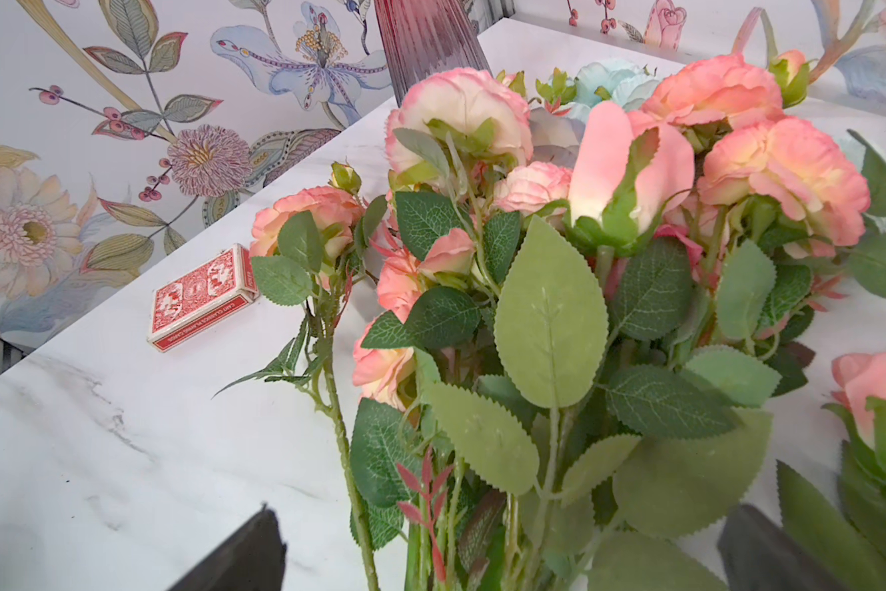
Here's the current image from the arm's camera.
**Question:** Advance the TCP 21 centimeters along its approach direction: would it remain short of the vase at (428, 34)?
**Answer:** Yes

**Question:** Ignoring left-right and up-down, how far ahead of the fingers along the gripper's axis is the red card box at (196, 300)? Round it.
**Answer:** In the gripper's forward direction, the gap from the tips to the red card box at (196, 300) measures 29 centimeters.

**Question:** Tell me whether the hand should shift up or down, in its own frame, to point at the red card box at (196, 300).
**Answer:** To aim directly at the red card box at (196, 300), the end effector must shift, in its own frame, down.

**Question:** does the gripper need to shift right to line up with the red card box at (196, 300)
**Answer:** No

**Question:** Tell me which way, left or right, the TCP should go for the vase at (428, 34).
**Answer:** Compared with the jaws, the vase at (428, 34) is off to the left.

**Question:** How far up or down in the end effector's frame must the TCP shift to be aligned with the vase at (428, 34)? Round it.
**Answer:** The TCP, moving up or down in the gripper's frame to center on the vase at (428, 34), needs to go 10 centimeters up.

